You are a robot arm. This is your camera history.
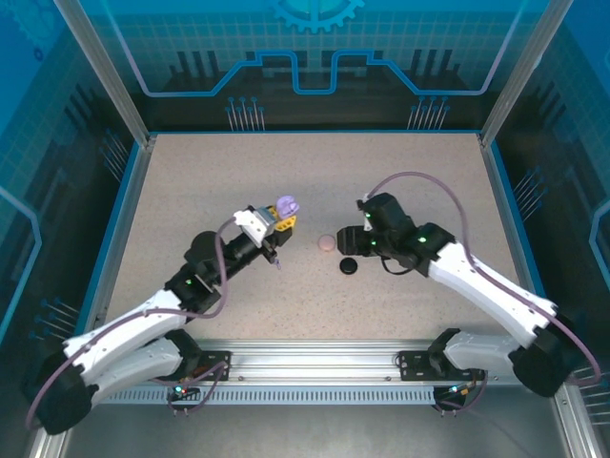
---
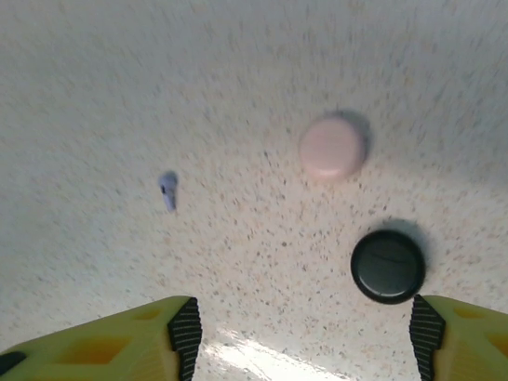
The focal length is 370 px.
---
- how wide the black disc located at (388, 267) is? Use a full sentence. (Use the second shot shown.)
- The breadth of the black disc located at (388, 267) is about 4.7 cm.
